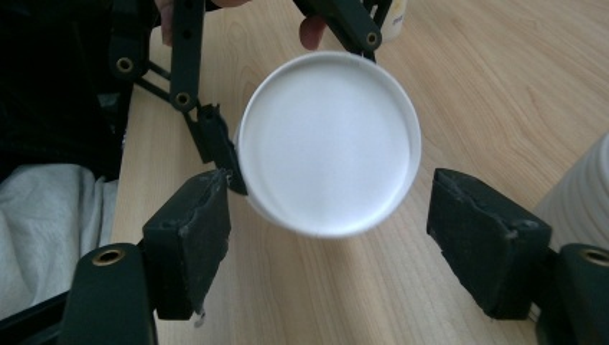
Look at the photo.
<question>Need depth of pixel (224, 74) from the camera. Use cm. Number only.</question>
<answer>32.8</answer>
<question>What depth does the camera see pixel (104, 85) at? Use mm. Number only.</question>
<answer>358</answer>
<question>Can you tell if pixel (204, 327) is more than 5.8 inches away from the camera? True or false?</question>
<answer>True</answer>
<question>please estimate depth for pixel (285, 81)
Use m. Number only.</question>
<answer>0.131</answer>
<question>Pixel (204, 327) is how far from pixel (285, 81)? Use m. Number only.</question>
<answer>0.151</answer>
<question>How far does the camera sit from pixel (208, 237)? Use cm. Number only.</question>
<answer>7.9</answer>
